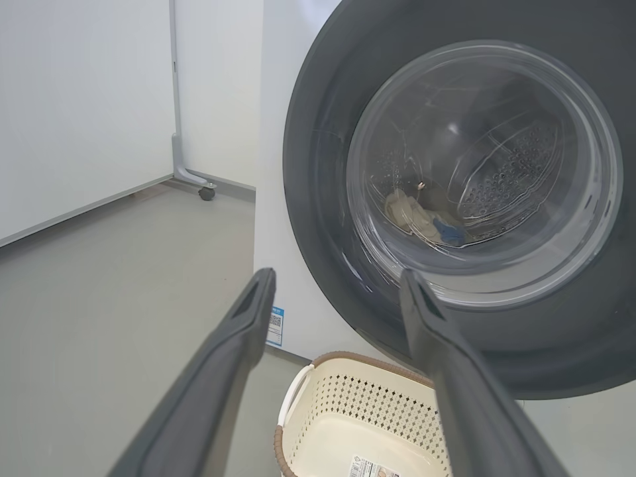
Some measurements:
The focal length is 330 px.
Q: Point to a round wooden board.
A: Not in view
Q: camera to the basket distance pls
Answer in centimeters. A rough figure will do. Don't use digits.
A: Fifty-eight centimetres
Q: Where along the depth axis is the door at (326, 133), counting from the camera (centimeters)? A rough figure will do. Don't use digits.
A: Forty-four centimetres
